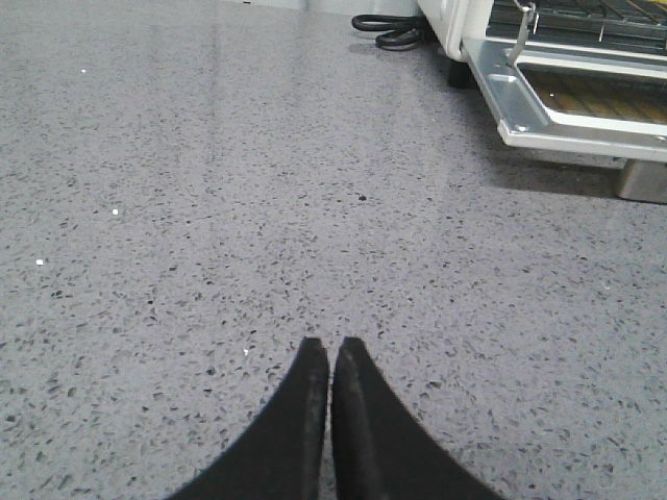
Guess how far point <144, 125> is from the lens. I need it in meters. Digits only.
0.307
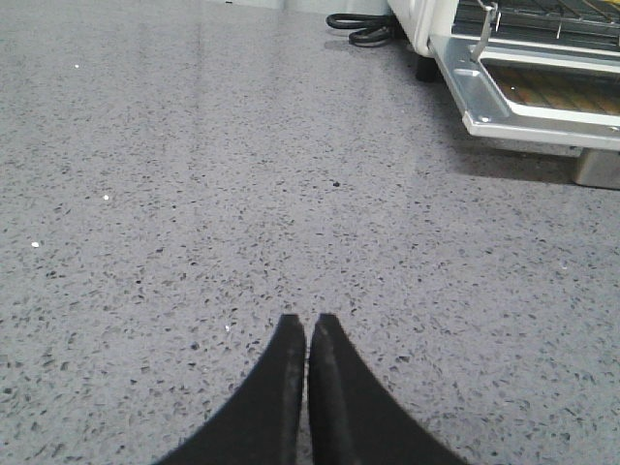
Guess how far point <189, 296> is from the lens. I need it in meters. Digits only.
0.182
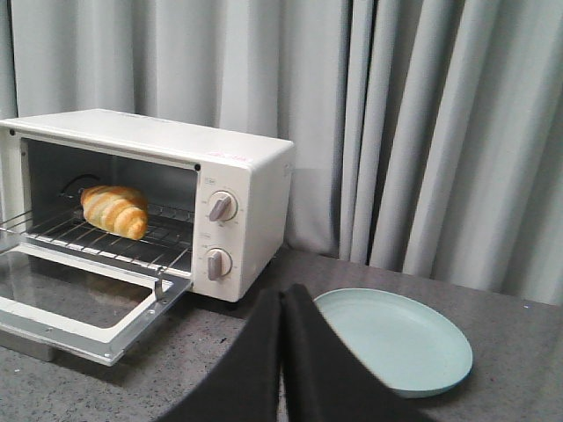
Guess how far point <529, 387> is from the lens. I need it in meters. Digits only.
0.502
